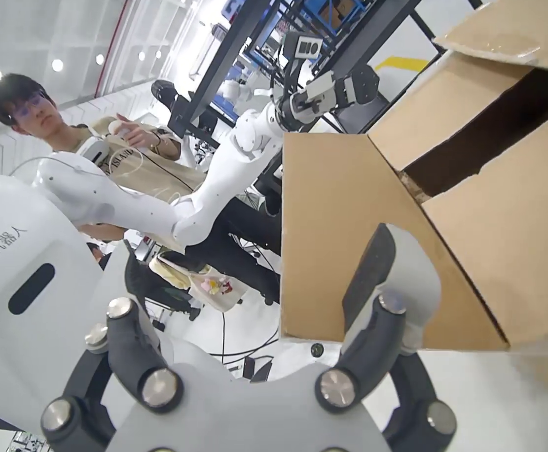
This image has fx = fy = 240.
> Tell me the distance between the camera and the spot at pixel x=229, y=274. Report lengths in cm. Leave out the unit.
114.9
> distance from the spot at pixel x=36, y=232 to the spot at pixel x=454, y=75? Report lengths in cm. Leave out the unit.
50.1
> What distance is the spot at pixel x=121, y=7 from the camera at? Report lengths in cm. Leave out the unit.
353.2
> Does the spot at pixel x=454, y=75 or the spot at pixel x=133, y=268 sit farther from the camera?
spot at pixel x=454, y=75
